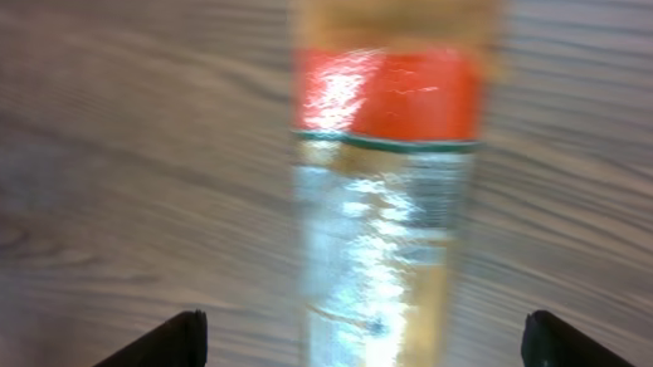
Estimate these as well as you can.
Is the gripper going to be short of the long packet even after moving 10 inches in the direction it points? No.
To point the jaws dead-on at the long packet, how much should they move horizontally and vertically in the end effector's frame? Right 0.6 inches / up 2.2 inches.
